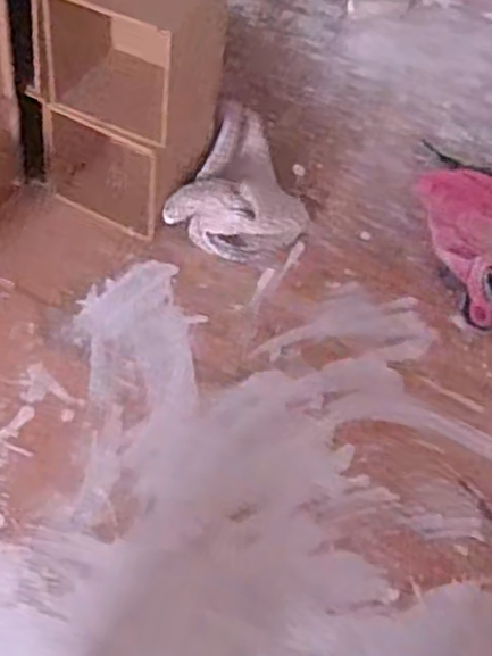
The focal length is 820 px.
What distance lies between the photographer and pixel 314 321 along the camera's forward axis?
0.716 m

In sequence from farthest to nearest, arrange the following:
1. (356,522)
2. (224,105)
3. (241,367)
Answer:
(224,105), (241,367), (356,522)

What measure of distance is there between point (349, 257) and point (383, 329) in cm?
8.2

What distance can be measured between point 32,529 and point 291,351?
25.3cm

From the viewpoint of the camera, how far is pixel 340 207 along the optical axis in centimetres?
80.2

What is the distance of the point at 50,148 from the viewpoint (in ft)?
2.403

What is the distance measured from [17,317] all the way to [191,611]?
28.0 cm

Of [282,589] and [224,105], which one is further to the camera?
[224,105]

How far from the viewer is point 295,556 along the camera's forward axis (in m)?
0.588

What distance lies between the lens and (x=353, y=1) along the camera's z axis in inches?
39.10

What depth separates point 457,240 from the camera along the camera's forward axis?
2.434 ft

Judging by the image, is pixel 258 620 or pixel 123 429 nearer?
pixel 258 620

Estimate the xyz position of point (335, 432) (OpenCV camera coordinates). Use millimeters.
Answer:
(70, 81, 653)

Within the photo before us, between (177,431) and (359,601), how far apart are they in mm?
178

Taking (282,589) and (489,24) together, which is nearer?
(282,589)

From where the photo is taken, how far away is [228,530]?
1.943 ft

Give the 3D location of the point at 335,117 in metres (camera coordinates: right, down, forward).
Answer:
(0.097, -0.229, 0.888)

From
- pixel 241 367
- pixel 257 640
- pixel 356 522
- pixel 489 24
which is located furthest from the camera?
pixel 489 24

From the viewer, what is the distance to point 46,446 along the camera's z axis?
61.9cm

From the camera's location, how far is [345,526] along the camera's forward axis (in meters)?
0.608

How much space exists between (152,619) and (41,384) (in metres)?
0.204

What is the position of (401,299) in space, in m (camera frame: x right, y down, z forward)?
(0.138, -0.026, 0.741)

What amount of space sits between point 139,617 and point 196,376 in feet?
0.632
